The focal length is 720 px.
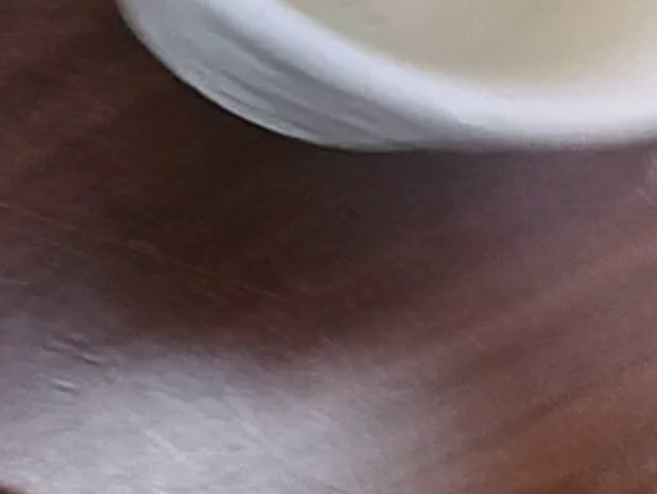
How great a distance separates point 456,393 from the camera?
157 mm

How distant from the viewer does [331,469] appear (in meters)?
0.156

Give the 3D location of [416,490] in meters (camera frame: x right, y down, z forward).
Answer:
(0.020, 0.057, 0.160)

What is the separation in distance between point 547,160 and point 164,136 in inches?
3.16

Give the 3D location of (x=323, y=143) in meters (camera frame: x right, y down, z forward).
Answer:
(-0.001, -0.020, 0.140)

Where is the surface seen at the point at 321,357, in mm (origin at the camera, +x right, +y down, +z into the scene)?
(-2, 23, 150)

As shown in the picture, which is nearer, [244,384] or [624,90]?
[624,90]

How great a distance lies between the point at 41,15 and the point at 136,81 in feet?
0.077

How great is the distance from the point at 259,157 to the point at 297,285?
27 mm

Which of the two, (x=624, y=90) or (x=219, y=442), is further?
(x=219, y=442)

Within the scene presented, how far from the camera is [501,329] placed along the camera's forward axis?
0.509ft

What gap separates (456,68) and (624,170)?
4.8 cm

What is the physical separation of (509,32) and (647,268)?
66mm

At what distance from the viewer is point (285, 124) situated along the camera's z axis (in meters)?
0.138

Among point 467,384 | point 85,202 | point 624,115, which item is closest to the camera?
point 624,115

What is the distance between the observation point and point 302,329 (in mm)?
148

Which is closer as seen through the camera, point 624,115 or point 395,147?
point 624,115

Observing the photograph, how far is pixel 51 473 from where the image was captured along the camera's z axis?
0.479 ft

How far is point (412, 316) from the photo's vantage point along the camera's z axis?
15.1 centimetres

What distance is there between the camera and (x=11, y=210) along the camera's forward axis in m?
0.134

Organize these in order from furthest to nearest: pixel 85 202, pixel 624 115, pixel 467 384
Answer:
pixel 467 384, pixel 85 202, pixel 624 115

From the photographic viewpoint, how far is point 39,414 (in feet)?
0.469

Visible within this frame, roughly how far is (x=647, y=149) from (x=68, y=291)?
130 mm
